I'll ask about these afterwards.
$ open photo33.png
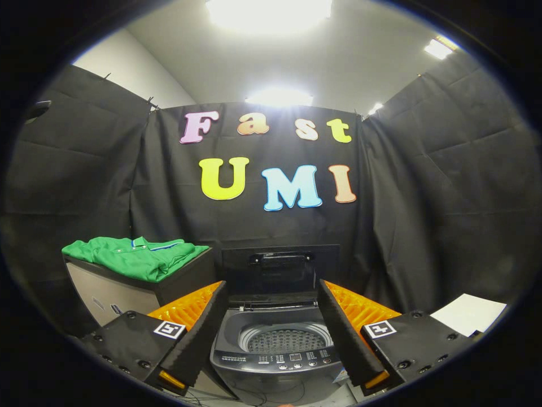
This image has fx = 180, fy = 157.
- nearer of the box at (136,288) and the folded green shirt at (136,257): the box
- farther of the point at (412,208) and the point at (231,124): the point at (231,124)
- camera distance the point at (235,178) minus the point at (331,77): -797 mm
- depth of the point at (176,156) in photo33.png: 1116 mm
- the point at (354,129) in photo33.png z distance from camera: 1317 mm
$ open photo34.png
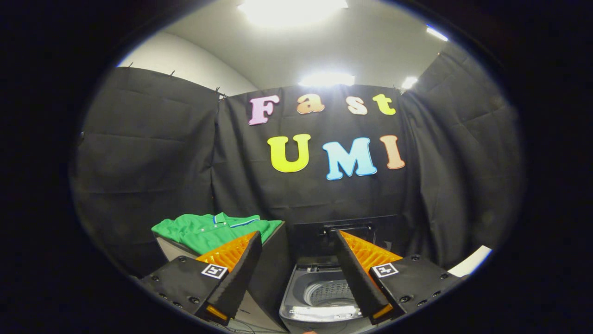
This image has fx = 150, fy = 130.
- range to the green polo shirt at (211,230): 357 mm
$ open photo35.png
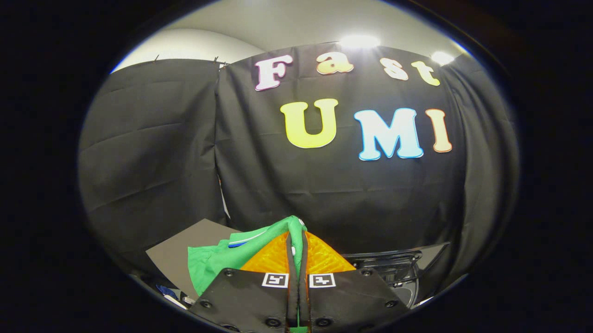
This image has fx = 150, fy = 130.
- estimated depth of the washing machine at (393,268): 218 mm
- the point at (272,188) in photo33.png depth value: 1136 mm
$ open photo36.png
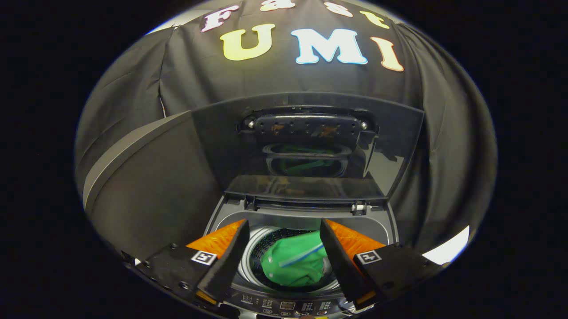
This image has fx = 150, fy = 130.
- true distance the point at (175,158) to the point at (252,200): 185 mm
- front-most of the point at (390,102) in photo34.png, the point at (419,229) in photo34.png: the point at (419,229) in photo34.png
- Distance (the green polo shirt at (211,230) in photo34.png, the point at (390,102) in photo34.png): 1614 mm
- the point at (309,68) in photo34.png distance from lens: 2018 mm
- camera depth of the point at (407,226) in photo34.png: 937 mm
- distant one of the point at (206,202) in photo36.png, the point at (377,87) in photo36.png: the point at (377,87) in photo36.png
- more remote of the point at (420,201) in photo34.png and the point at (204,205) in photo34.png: the point at (204,205) in photo34.png
